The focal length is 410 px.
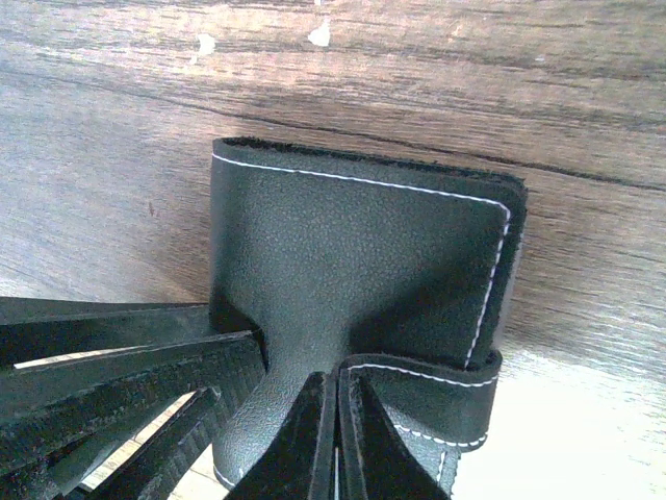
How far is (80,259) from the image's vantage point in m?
0.15

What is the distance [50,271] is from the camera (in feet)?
0.52

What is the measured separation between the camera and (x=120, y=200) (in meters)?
0.13

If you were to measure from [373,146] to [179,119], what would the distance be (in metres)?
0.06

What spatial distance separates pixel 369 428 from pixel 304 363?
0.04 metres

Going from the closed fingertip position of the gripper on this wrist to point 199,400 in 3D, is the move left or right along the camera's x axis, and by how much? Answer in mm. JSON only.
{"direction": "left", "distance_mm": 36}

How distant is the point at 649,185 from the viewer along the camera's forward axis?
0.08 metres

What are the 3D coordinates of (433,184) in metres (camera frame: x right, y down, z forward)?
(0.021, -0.013, 0.083)

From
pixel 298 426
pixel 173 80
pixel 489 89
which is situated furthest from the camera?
pixel 173 80

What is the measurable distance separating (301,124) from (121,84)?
6.1 centimetres

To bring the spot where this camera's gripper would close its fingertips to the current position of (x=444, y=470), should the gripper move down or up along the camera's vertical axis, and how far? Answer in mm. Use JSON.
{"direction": "down", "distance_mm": 20}

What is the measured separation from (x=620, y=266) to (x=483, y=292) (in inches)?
1.29

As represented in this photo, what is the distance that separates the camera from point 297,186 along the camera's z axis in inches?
3.71

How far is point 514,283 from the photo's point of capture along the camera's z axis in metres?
0.10

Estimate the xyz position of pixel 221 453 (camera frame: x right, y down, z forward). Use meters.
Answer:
(-0.034, 0.064, 0.126)

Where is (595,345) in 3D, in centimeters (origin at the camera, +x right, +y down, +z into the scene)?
(6.3, 2.2, 9.5)

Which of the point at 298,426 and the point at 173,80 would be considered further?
the point at 173,80

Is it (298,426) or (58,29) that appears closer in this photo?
(298,426)

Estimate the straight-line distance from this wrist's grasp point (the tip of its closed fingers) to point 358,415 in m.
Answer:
0.02

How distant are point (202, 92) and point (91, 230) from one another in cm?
6.9

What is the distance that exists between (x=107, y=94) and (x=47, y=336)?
74mm

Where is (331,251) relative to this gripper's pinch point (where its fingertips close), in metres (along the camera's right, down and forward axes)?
(-0.001, -0.034, 0.000)

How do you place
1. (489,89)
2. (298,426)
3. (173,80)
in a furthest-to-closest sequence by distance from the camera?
1. (173,80)
2. (489,89)
3. (298,426)

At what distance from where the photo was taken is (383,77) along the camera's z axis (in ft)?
0.31

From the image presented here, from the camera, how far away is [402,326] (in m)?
0.09

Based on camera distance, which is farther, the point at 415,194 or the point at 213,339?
the point at 213,339

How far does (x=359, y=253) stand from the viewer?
0.09m
